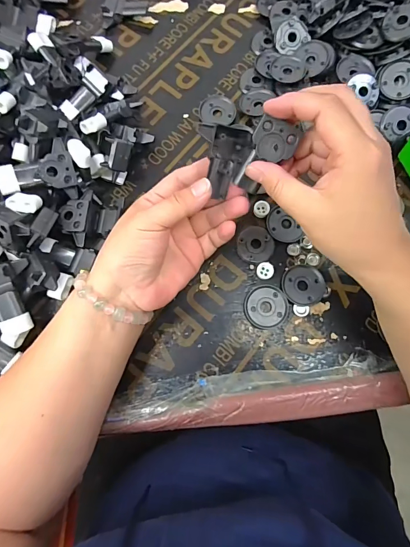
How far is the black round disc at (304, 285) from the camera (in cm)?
35.0
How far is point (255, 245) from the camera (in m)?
0.363
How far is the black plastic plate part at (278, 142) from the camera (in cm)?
25.0
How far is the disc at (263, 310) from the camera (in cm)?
34.9
